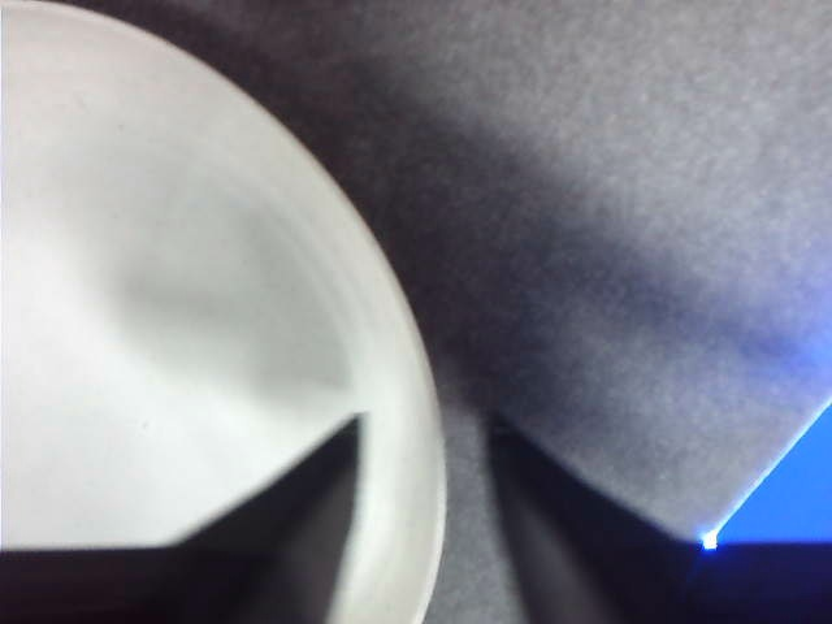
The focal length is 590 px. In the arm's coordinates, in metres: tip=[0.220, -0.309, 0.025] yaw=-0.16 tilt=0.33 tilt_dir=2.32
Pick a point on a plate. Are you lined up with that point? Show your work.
Plate: pixel (169, 339)
Spot straight below the gripper: (425, 432)
Gap right in the picture ≈ -0.061 m
Gap up in the picture ≈ 0.020 m
Picture right, in the arm's axes = (cos(yaw), sin(yaw)) = (cos(-0.16), sin(-0.16)) = (0.987, -0.159)
Picture up, in the arm's axes = (-sin(yaw), cos(yaw)) = (0.159, 0.987)
Move = gap right * picture right + gap up * picture up = -0.061 * (0.987, -0.159) + 0.020 * (0.159, 0.987) = (-0.057, 0.029) m
New position = tip + move = (0.220, -0.309) + (-0.057, 0.029) = (0.163, -0.280) m
Distance to move = sqrt((-0.057)^2 + 0.029^2) = 0.064 m
Lined up (within 0.02 m)? 0.064 >= 0.02, so no
